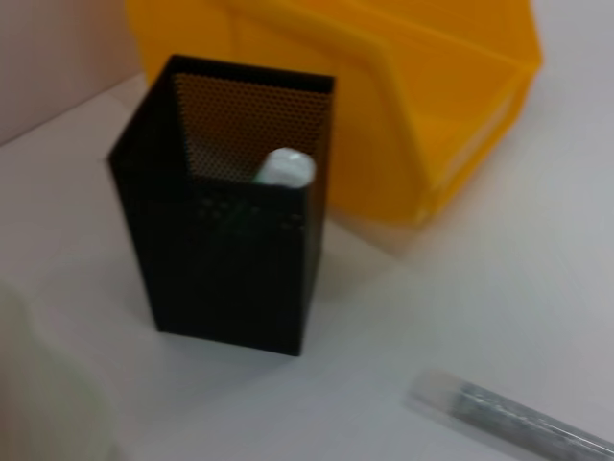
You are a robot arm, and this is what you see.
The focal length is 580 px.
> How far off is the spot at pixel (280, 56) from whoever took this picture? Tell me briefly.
Approximately 28.1 centimeters.
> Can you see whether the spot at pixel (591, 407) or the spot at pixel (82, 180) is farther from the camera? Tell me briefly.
The spot at pixel (82, 180), it's more distant.
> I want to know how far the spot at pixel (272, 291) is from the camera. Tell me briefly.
Approximately 23.8 centimeters.
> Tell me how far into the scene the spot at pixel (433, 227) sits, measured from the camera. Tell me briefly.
Its depth is about 33.4 centimeters.
